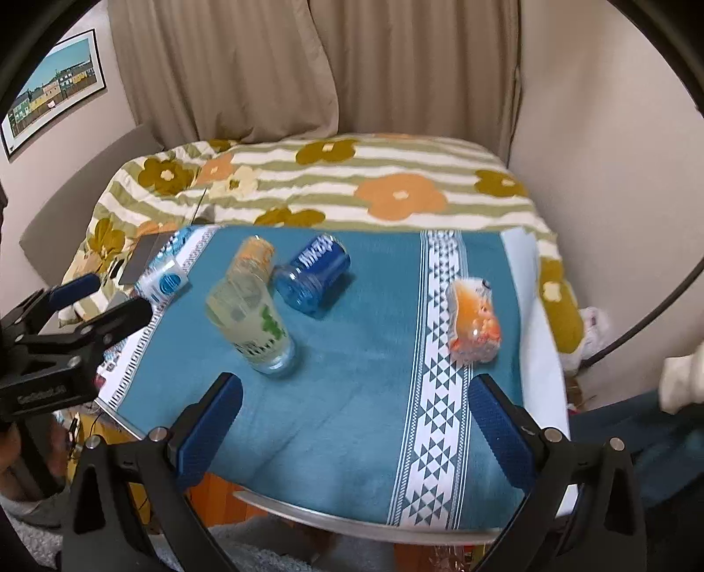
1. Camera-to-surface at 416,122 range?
approximately 1.166 m
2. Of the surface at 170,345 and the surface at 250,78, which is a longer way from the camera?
the surface at 250,78
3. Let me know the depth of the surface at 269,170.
approximately 1.006 m
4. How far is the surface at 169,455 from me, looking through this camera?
approximately 0.056 m
